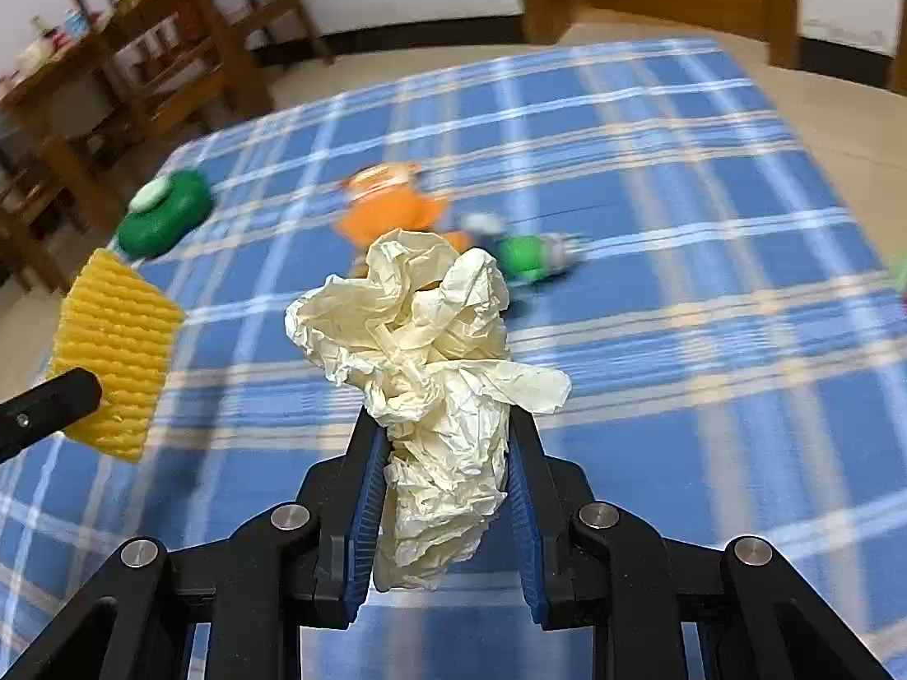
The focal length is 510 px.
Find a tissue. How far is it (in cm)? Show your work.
Position in the image: (426, 355)
Endpoints: (385, 234), (487, 524)
Apparent span = √((487 - 385)² + (524 - 234)²) = 307 px
True span ≈ 7.1 cm
Distance = focal length × true span / apparent span = 510 × 7.1 / 307 = 11.8 cm
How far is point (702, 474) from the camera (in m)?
0.15
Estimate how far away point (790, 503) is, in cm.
13.5
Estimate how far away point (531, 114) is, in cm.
33.6
